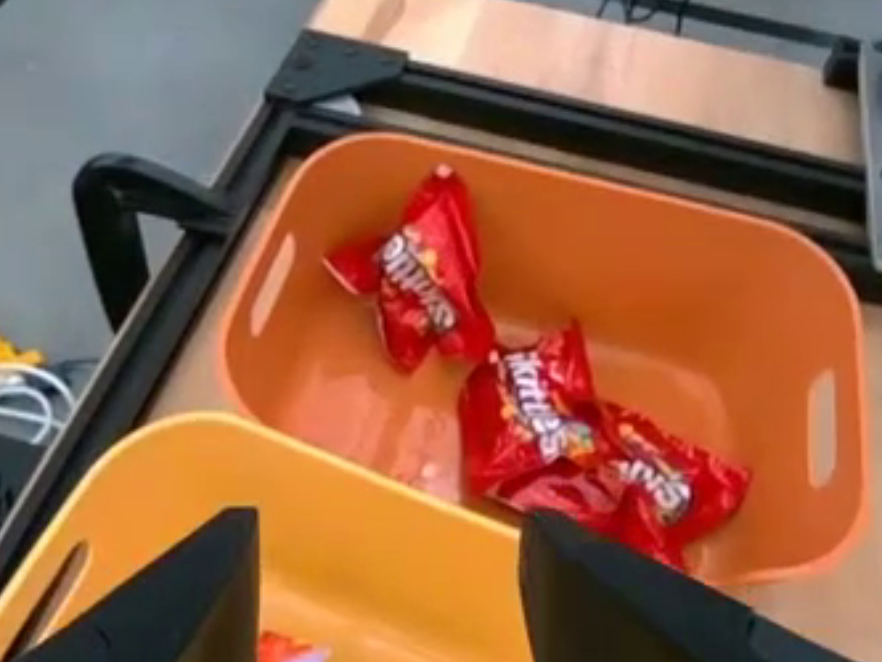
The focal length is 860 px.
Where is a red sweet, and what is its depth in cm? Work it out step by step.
Position in the image: (414, 266)
Endpoints: (397, 228), (484, 354)
Apparent size = sqrt((484 - 397)**2 + (354 - 228)**2) = 153 px
Real size ~ 6.2 cm
Distance = focal length * real size / apparent size = 860 * 6.2 / 153 = 34.8 cm
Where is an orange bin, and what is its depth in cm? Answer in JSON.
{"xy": [708, 300], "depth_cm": 34.2}
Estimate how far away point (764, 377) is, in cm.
33.4
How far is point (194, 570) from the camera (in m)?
0.084
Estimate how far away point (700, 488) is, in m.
0.325
